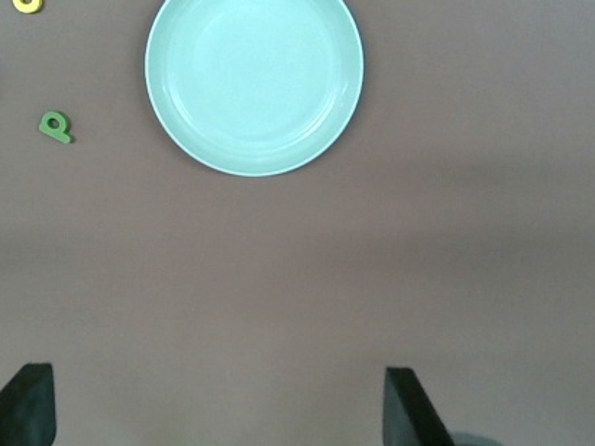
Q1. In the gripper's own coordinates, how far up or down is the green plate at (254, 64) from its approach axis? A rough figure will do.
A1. The gripper should go 5 in up.

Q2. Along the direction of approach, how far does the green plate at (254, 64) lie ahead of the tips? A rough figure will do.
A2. That'd be 15 in.

